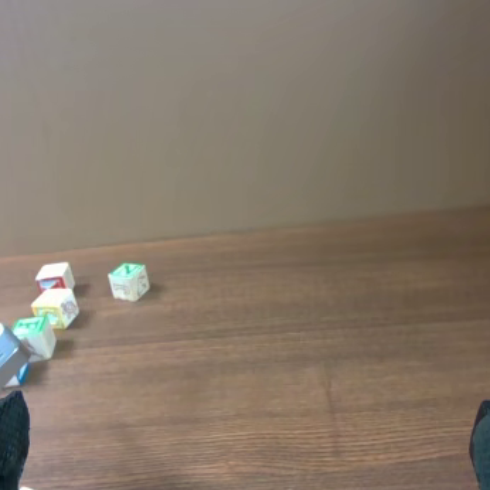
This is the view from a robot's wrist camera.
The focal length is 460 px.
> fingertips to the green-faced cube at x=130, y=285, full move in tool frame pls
Left by 129 mm, down by 162 mm and forward by 357 mm.
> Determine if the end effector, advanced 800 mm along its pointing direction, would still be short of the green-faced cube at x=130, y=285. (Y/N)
N.
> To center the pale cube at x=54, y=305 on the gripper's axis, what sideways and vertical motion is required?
Left by 193 mm and down by 160 mm.
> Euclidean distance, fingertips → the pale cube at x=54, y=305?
Approx. 401 mm.
